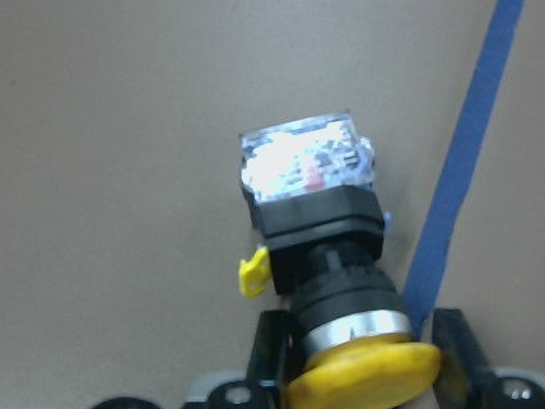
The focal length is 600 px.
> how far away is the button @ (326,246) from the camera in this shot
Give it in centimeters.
~15.2 cm.
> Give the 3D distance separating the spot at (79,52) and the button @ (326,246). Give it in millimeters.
~133 mm.
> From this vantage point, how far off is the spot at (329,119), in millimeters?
~168 mm.
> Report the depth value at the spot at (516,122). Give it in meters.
~0.196 m.
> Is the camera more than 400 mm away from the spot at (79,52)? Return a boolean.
False
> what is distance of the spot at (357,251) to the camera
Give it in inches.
~6.0 in.
